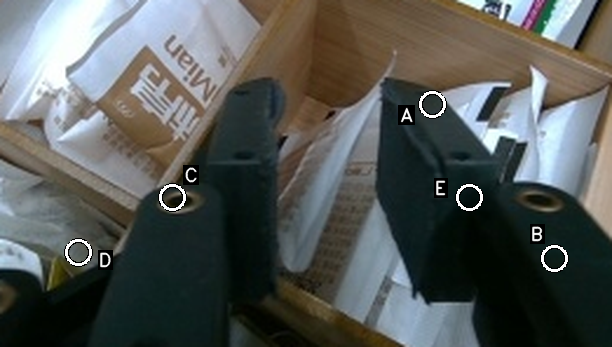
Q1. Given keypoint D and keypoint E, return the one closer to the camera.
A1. Keypoint E

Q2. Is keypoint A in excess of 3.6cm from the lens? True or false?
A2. True

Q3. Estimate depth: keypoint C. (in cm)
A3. 7cm

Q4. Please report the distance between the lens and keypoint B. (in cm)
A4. 6cm

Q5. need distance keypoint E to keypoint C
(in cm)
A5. 4cm

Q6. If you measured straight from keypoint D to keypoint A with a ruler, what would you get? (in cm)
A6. 7cm

